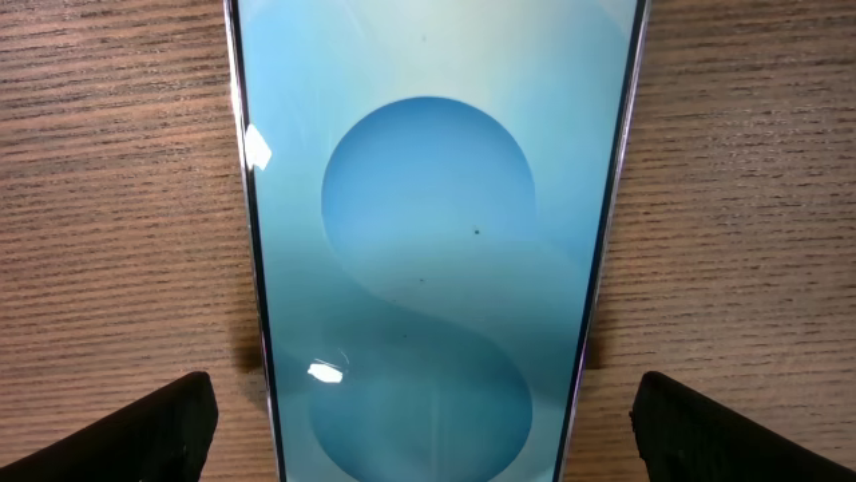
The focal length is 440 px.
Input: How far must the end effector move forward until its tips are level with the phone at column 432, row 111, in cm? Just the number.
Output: 1.1
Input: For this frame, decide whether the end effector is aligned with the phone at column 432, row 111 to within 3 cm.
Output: No.
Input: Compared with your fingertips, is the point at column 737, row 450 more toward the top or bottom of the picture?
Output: Bottom.
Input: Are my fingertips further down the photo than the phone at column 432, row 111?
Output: Yes.
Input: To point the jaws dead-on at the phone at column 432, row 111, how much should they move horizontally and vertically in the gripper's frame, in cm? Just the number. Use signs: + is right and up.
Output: (0.2, 5.9)
